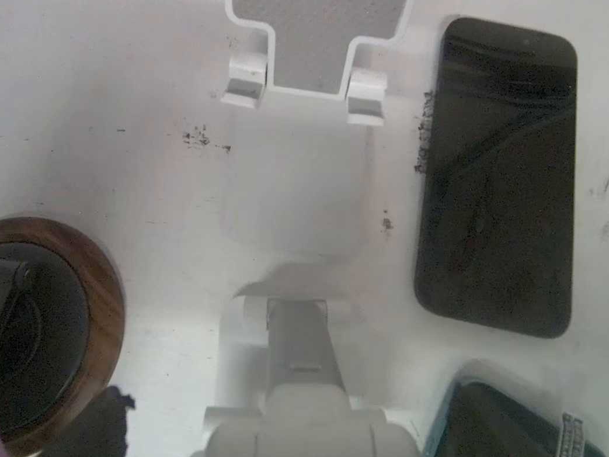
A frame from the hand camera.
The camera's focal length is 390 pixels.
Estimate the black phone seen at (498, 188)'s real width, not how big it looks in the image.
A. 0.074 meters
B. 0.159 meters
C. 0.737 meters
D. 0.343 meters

A.

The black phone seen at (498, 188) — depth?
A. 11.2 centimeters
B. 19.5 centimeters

B.

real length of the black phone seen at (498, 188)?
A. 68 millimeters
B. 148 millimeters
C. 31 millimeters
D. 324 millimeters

B.

